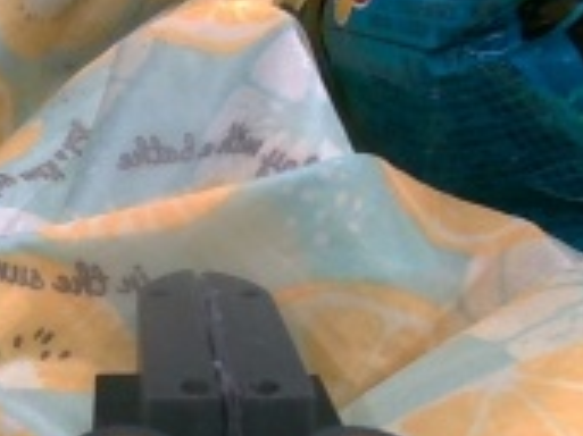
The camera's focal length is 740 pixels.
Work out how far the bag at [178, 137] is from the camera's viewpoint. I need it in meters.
About 0.137 meters.

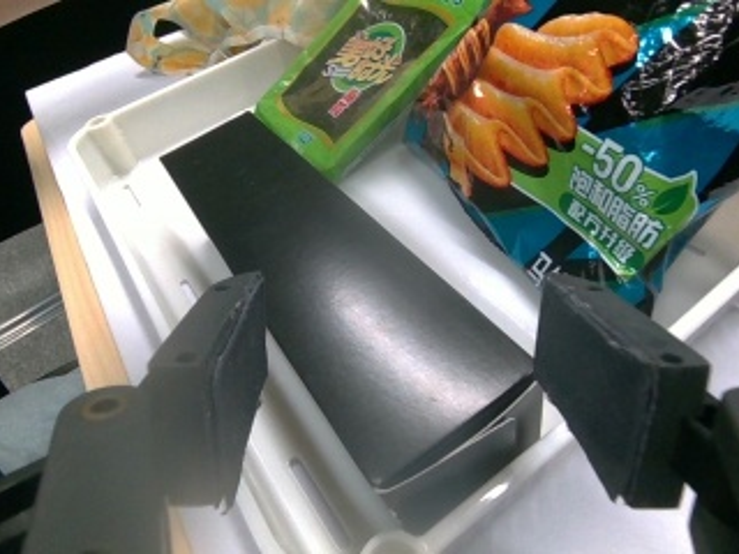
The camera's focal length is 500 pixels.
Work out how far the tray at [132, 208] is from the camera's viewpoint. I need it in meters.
About 0.300 meters.

